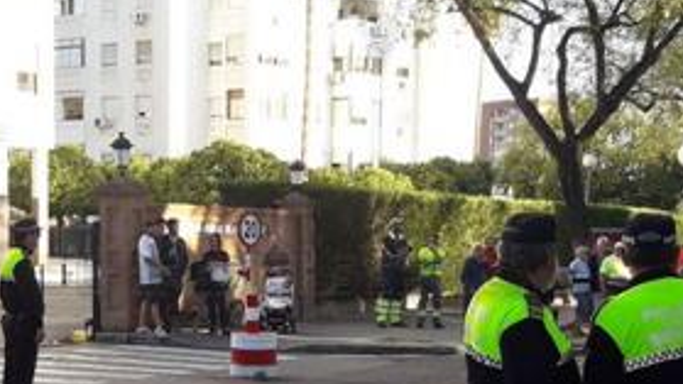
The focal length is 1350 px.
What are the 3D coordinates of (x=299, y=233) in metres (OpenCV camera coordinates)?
(-0.80, 0.80, 26.08)

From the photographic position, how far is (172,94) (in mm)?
62801

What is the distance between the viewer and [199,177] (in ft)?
165

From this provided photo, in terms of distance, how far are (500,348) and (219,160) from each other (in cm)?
4610

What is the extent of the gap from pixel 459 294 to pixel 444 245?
5.93 ft

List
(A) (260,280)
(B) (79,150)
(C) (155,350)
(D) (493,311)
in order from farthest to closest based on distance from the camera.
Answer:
(B) (79,150)
(A) (260,280)
(C) (155,350)
(D) (493,311)

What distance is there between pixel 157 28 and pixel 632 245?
58984mm

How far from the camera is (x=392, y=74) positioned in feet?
240

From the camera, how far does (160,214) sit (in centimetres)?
2260

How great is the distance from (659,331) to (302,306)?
21.6 meters

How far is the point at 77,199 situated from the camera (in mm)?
55771

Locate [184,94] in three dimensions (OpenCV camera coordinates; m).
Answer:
(-7.23, -4.50, 63.14)

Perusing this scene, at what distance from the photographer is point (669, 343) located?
481 centimetres

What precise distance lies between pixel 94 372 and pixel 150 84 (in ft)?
154

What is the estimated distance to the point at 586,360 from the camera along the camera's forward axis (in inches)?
193

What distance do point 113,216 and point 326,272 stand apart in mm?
6498

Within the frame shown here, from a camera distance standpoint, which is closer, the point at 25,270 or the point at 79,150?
the point at 25,270

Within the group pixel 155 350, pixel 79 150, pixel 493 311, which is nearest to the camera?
pixel 493 311

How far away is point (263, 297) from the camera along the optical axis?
23330mm

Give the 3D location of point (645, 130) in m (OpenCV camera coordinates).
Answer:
(9.87, -1.98, 44.11)

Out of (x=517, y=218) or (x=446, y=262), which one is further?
(x=446, y=262)

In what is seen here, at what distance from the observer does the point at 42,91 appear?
142ft

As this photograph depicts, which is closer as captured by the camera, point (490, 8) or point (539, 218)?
point (539, 218)
